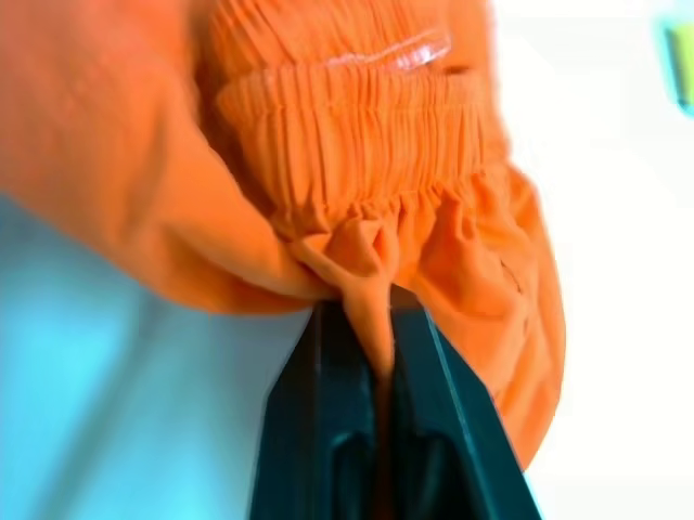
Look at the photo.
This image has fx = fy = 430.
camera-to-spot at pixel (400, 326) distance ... 6.7 centimetres.
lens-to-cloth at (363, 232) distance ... 7.9 centimetres.
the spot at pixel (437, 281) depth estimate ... 10.3 centimetres.
